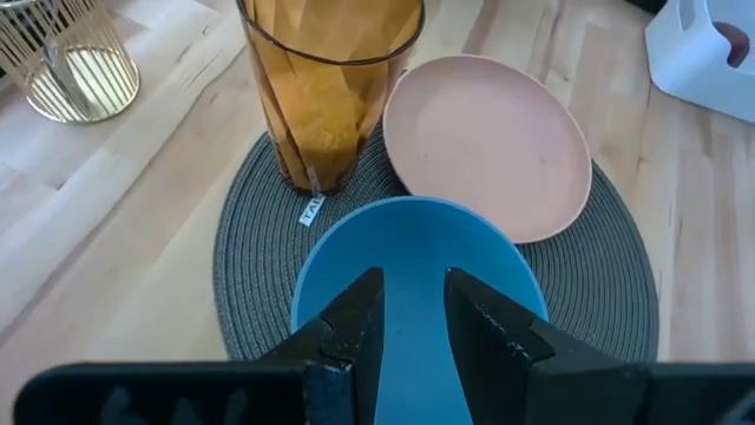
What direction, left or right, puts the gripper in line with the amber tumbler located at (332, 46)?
left
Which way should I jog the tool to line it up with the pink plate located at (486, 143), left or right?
right
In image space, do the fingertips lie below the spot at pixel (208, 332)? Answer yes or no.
no
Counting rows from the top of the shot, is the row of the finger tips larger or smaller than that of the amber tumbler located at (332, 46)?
larger
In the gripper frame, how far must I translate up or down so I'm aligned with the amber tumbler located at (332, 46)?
up: 0.074 m
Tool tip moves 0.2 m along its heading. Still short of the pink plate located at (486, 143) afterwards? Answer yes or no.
yes
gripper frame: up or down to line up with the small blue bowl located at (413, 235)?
down
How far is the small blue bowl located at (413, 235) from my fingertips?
roughly 0.152 m
